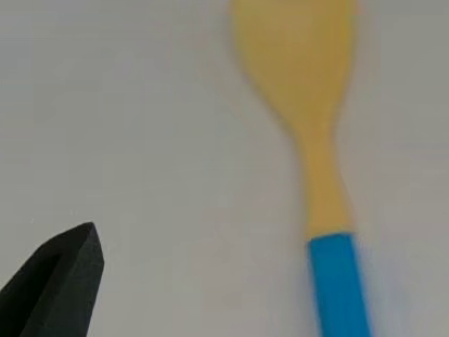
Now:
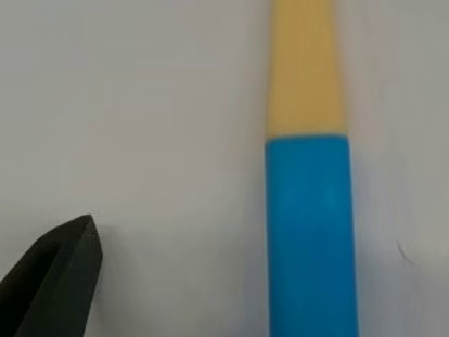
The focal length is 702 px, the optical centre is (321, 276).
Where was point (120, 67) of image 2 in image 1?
[218, 240]
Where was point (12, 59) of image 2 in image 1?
[163, 244]
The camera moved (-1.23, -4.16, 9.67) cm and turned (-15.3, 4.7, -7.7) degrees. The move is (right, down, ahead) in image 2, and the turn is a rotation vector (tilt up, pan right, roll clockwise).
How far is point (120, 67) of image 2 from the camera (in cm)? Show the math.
In image 1: (218, 240)
Lens distortion: small
Without the rotation = (218, 240) rotated by (15.3, -4.7, 7.7) degrees = (170, 24)
Disparity in x = 170 - 120 = 50 px
Pixels from centre = 170 - 321 = -151 px
Depth = (focal length * move right - pixels from centre * move ahead) / disparity = (702 * (-1.23) - (-151) * 9.67) / 50 = (-863.46 - (-1460.17)) / 50 = 596.71 / 50 = 11.9 cm
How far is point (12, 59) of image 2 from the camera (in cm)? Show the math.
In image 1: (163, 244)
Lens distortion: small
Without the rotation = (163, 244) rotated by (15.3, -4.7, 7.7) degrees = (110, 19)
Disparity in x = 110 - 12 = 98 px
Pixels from centre = 110 - 321 = -211 px
Depth = (focal length * move right - pixels from centre * move ahead) / disparity = (702 * (-1.23) - (-211) * 9.67) / 98 = (-863.46 - (-2040.37)) / 98 = 1176.91 / 98 = 12.0 cm
